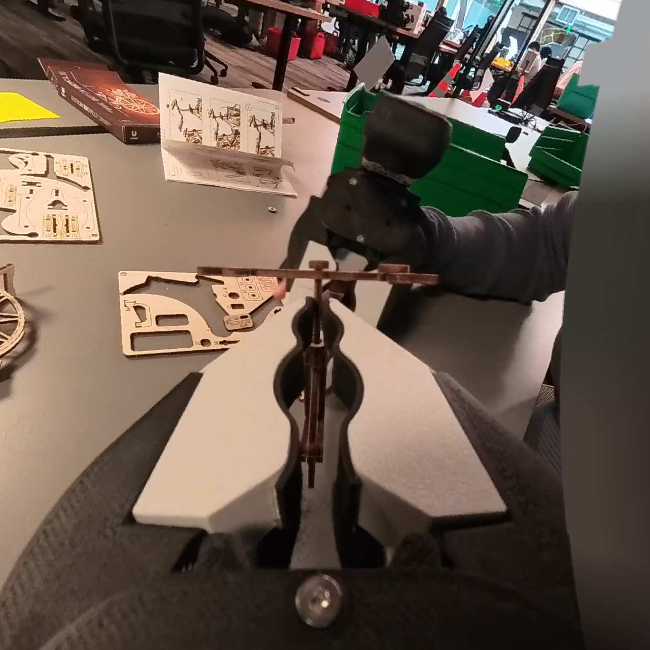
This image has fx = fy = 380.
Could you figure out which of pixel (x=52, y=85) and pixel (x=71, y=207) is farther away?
pixel (x=52, y=85)
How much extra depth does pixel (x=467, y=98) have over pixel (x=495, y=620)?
~430.0 cm
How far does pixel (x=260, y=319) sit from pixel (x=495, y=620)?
~28.5 cm
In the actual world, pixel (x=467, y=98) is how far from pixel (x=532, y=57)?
~130.9 cm
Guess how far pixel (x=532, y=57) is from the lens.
~483.2 cm
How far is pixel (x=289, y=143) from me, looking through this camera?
~67.0 cm
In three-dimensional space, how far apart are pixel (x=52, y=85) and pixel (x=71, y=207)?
~34.5 cm
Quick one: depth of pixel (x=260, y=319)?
~31.9 cm
